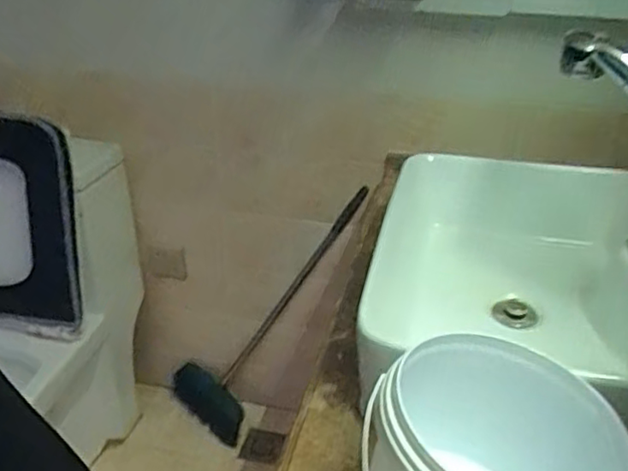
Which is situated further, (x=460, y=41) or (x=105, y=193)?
(x=105, y=193)

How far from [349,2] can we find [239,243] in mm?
621

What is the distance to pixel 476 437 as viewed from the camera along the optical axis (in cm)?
61.5

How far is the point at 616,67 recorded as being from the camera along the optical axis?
0.712m

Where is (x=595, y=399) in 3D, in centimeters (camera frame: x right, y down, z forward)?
(24.4, 14.2, 55.2)

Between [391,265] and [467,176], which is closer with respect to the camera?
[467,176]

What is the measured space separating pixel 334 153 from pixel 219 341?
1.985ft

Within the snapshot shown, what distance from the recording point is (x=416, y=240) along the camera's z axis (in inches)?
45.46

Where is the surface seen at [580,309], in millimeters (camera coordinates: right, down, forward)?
(364, 101, 874)

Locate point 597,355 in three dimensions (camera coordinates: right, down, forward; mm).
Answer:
(353, 150, 795)

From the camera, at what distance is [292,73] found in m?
1.219

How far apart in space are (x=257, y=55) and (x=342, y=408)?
0.771 metres

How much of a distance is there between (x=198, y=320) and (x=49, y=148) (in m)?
0.590

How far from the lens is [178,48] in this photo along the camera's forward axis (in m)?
1.366

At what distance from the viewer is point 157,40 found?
4.535 feet

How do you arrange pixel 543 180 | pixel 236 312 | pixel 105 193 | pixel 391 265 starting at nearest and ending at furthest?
pixel 543 180
pixel 391 265
pixel 105 193
pixel 236 312

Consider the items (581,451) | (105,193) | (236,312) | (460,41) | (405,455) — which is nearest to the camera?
(405,455)

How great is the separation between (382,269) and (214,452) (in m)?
0.628

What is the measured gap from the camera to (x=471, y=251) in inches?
42.73

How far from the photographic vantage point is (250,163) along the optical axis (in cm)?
134.7

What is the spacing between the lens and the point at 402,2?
101.5 cm

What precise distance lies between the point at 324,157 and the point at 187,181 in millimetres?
330

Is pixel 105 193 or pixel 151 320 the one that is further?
pixel 151 320
